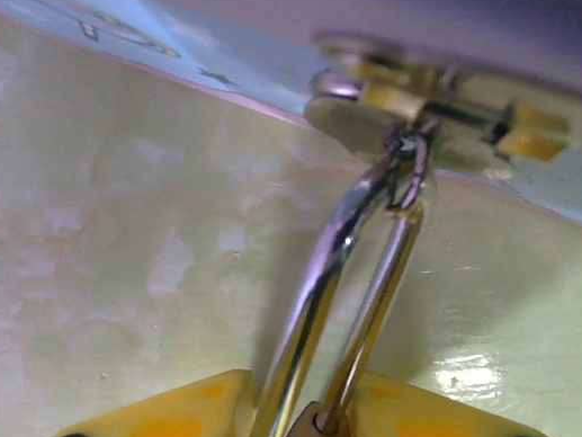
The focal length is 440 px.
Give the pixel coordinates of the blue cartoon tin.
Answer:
(157,41)

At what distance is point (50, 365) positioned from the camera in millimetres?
96

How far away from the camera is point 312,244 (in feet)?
0.299

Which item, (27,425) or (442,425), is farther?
(27,425)

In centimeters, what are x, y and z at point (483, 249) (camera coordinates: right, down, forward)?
(3.9, 0.6, 9.0)

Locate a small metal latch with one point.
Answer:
[429,127]

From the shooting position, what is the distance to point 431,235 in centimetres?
9.0

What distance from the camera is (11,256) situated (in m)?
0.094

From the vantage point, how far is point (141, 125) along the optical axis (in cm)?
9.0

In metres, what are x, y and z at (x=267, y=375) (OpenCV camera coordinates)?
(-0.005, 0.034, 0.094)

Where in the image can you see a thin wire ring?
(418, 170)

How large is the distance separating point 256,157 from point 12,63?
54 mm

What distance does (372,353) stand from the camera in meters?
0.093

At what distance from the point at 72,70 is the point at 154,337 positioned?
0.058m

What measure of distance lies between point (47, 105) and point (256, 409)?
0.254ft

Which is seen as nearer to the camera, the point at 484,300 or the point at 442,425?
the point at 442,425

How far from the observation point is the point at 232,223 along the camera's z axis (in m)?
0.091

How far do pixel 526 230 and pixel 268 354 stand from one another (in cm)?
5.9

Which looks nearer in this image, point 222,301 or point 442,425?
point 442,425

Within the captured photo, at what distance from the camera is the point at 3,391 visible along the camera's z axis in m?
0.097
